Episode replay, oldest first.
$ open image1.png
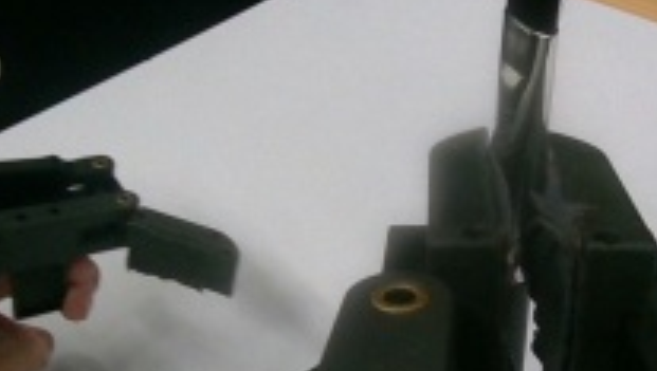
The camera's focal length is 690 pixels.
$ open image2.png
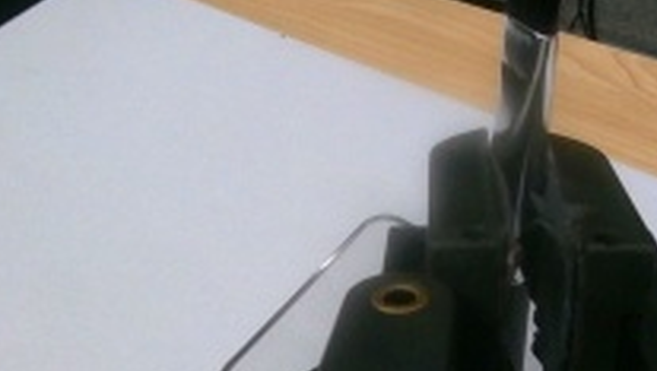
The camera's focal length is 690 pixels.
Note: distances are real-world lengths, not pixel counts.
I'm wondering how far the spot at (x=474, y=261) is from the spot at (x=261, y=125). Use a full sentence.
The Euclidean distance from the spot at (x=261, y=125) to the spot at (x=474, y=261) measures 30.8 cm.
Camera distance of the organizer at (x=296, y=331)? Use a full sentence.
The z-distance from the camera to the organizer at (x=296, y=331) is 28.7 cm.
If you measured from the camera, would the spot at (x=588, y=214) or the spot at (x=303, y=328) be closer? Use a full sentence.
Looking at the spot at (x=588, y=214) and the spot at (x=303, y=328), what sits nearer the lens is the spot at (x=588, y=214).
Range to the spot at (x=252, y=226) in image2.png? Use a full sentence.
The spot at (x=252, y=226) in image2.png lies at roughly 33.1 cm from the camera.
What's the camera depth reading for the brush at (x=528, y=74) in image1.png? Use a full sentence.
The distance between the lens and the brush at (x=528, y=74) in image1.png is 8.3 cm.
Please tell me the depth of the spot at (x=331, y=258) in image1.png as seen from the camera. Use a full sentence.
Along the camera's viewing axis, the spot at (x=331, y=258) in image1.png is 35.1 cm out.
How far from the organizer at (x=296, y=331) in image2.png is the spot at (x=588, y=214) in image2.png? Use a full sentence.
The spot at (x=588, y=214) in image2.png and the organizer at (x=296, y=331) in image2.png sit about 22.1 cm from each other.
